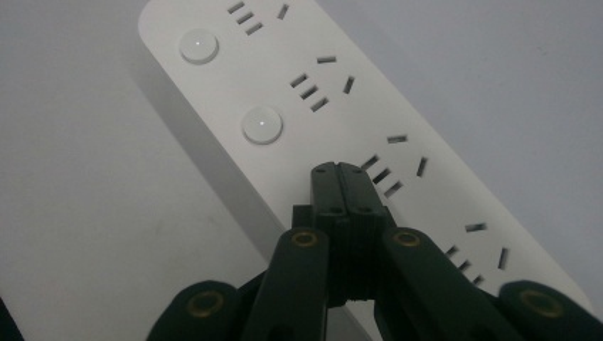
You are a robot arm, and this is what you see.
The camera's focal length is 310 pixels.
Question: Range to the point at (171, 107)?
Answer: 15.0 cm.

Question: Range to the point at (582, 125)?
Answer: 15.5 cm.

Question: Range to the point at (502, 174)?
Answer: 14.7 cm.

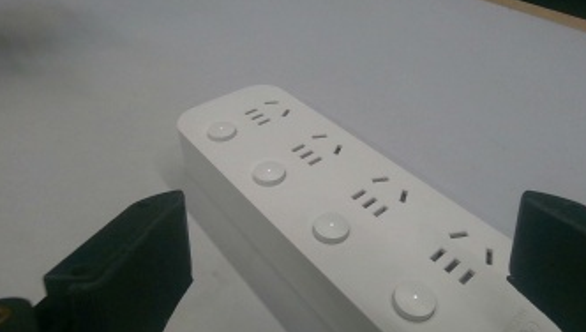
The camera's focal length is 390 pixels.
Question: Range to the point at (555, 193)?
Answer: 21.1 cm.

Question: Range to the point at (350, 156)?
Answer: 18.8 cm.

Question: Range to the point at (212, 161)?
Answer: 18.6 cm.

